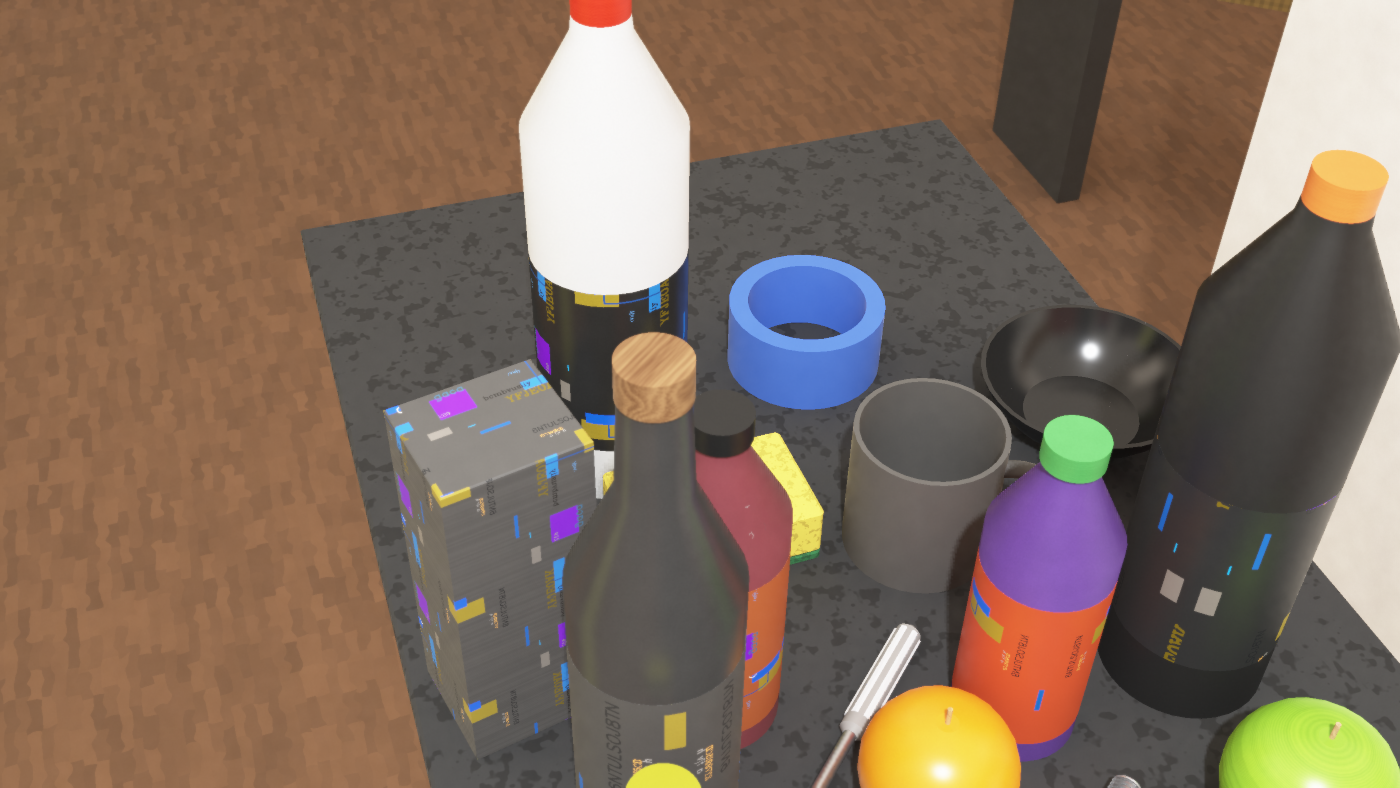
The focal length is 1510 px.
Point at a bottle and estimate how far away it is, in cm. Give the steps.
Location: (1043, 588)
Edges: (975, 566), (1109, 605)
Size in pixels = sqrt((1109 - 975)**2 + (605 - 566)**2) = 140 px
True size ~ 6.3 cm
Depth = focal length * true size / size in pixels = 1510 * 6.3 / 140 = 68.0 cm
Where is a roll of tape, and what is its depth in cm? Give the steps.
Location: (805, 361)
Edges: (728, 327), (881, 337)
Size in pixels = sqrt((881 - 728)**2 + (337 - 327)**2) = 153 px
True size ~ 9.6 cm
Depth = focal length * true size / size in pixels = 1510 * 9.6 / 153 = 94.7 cm
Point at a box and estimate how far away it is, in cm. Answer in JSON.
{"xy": [493, 544], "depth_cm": 67.4}
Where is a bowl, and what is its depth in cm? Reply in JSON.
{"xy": [1081, 372], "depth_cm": 98.7}
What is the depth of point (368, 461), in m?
0.925
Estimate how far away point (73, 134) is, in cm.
282.5
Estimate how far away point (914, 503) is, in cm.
80.7
